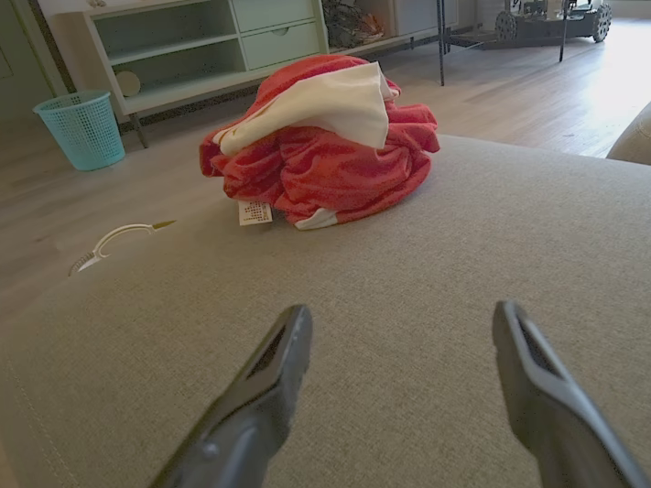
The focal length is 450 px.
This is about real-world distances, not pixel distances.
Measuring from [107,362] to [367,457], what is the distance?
18.1 cm

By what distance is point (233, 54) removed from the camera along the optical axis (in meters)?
2.20

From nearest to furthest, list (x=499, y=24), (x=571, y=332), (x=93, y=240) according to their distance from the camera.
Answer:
(x=571, y=332), (x=93, y=240), (x=499, y=24)

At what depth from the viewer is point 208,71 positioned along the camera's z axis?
228.3 centimetres

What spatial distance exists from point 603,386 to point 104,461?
0.24 metres

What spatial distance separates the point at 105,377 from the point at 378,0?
2.55 metres

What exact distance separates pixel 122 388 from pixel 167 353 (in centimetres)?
2.8

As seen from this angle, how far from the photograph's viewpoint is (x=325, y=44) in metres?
2.29

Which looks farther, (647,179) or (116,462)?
(647,179)

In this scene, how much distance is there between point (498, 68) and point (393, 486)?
236.8cm

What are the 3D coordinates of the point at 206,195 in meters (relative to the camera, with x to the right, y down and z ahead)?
(-0.357, -0.148, 1.463)

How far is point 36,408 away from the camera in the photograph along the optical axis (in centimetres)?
28.2

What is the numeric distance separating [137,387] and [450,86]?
2.04 m

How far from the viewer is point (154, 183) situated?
1.62 m

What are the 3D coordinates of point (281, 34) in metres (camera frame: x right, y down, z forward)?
(-0.202, -0.992, 2.194)

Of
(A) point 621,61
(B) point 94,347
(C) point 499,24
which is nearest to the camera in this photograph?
(B) point 94,347

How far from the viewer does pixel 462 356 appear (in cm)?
21.7

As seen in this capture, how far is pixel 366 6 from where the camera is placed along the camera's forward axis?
8.118 feet

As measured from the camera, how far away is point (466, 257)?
281 millimetres

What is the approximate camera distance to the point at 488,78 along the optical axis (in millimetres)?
2050

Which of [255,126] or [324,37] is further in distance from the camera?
[324,37]

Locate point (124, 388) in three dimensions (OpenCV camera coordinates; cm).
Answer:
(-11.0, 8.1, 27.1)

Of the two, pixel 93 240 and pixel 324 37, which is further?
pixel 324 37
